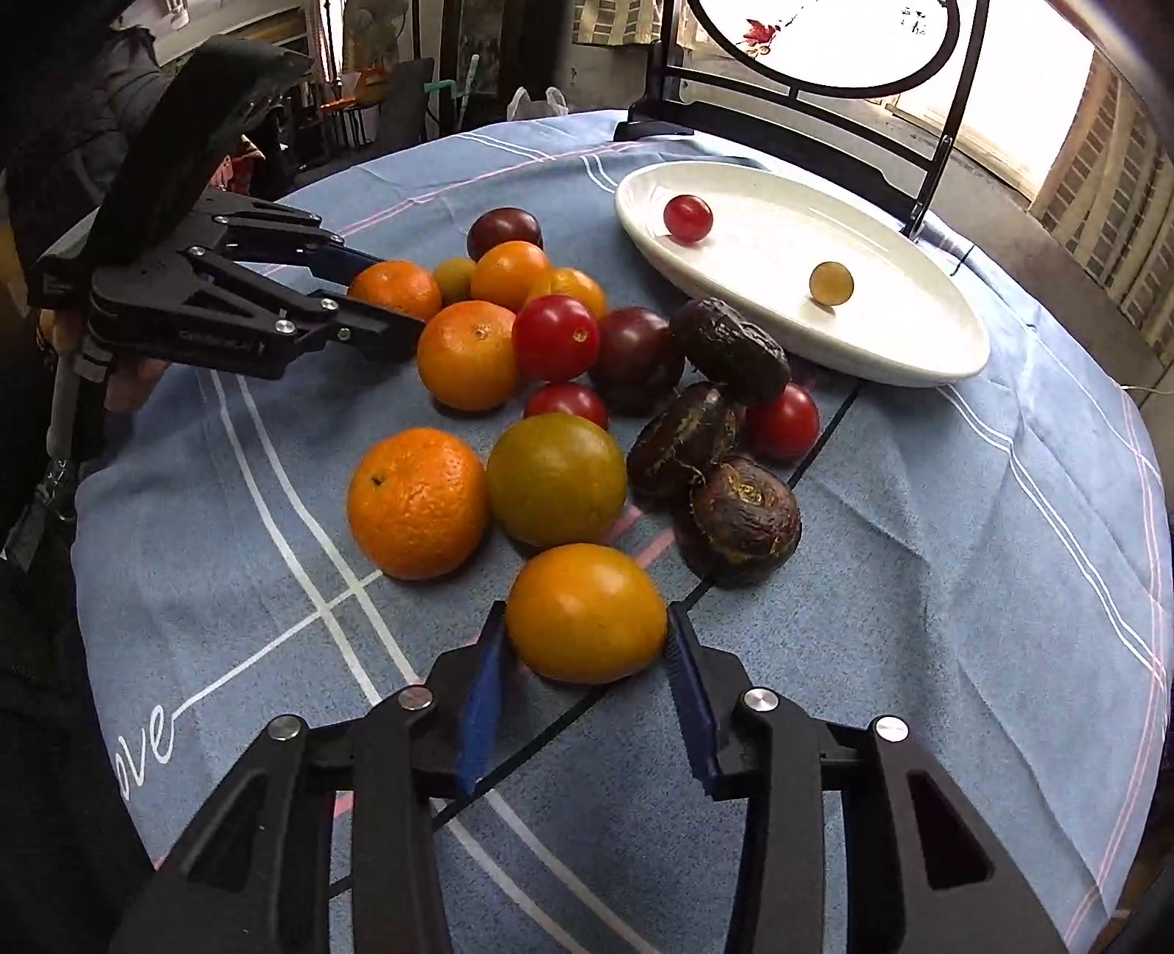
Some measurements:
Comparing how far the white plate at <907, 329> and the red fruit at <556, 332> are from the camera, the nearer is the red fruit.
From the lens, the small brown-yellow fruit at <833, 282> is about 0.20 m away.
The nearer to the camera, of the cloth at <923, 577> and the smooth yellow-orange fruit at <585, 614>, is the smooth yellow-orange fruit.
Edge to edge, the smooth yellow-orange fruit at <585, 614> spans 0.04 m.
